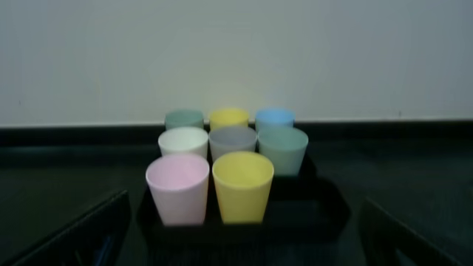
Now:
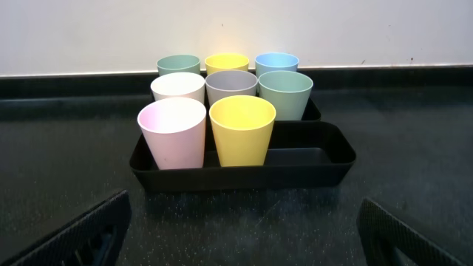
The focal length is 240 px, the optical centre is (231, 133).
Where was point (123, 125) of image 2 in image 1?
[129, 176]
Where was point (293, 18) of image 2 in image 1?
[288, 78]
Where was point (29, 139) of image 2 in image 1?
[37, 188]
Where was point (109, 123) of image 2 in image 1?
[115, 172]
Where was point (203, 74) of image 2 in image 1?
[206, 127]
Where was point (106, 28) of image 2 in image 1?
[120, 85]
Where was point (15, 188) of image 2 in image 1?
[20, 241]
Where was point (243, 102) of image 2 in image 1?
[243, 159]
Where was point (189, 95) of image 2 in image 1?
[193, 150]
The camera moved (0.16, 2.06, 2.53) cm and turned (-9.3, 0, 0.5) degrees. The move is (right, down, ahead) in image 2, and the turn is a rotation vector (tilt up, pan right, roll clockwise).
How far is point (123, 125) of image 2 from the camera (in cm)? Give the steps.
In image 1: (129, 176)
Lens distortion: small
With the camera's turn undone = (129, 176) rotated by (9.3, 0, -0.5) degrees = (131, 137)
Shift in y = 137 - 125 = 12 px
Pixels from centre = 137 - 133 = 4 px
Depth = (focal length * move down - pixels from centre * move ahead) / shift = (240 * 2.06 - 4 * 2.53) / 12 = (494.4 - 10.12) / 12 = 484.28 / 12 = 40.4 cm
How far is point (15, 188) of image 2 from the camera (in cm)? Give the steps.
In image 1: (20, 241)
Lens distortion: small
With the camera's turn undone = (20, 241) rotated by (9.3, 0, -0.5) degrees = (33, 199)
Shift in x = 33 - 15 = 18 px
Pixels from centre = 33 - 231 = -198 px
Depth = (focal length * move right - pixels from centre * move ahead) / shift = (240 * 0.16 - (-198) * 2.53) / 18 = (38.4 - (-500.94)) / 18 = 539.34 / 18 = 30.0 cm
